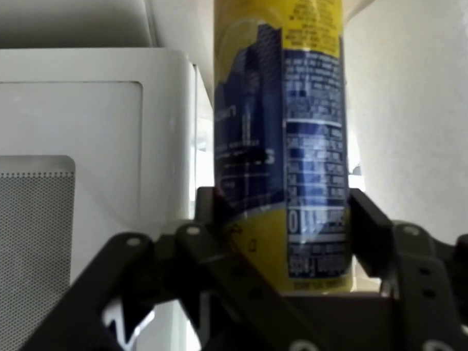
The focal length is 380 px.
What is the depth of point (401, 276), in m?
0.09
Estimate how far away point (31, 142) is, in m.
0.20
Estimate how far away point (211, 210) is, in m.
0.14
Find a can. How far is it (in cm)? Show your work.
Position in the image: (278, 130)
Endpoints: (214, 139), (346, 134)
Size in the image = sqrt((346 - 214)^2 + (139 - 134)^2) = 132 px
Real size: about 5.1 cm
Depth = focal length * real size / size in the image = 380 * 5.1 / 132 = 14.7 cm
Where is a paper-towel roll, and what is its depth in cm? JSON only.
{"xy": [421, 110], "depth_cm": 16.7}
